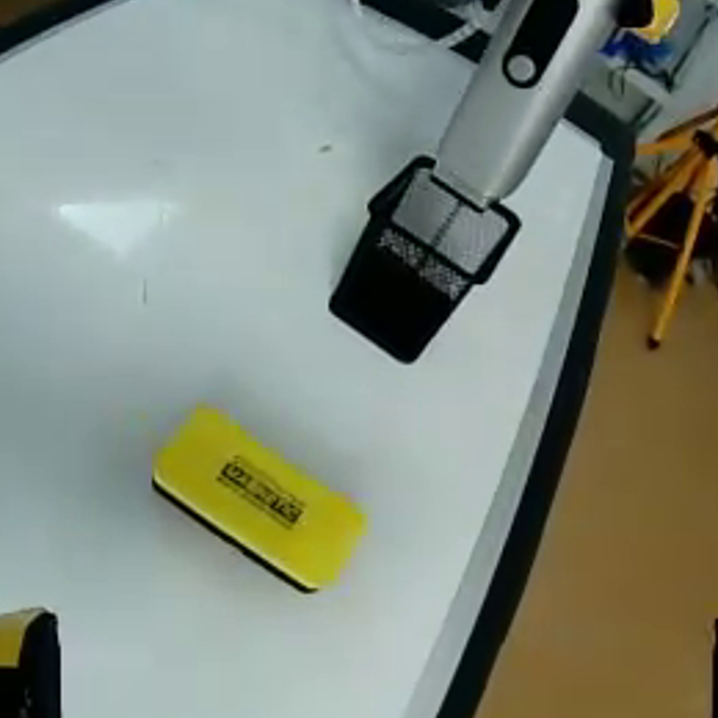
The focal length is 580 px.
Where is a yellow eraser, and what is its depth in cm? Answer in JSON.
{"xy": [296, 526], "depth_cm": 27.9}
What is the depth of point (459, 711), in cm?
28.7
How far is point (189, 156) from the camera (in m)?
0.42
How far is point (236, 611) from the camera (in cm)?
27.5
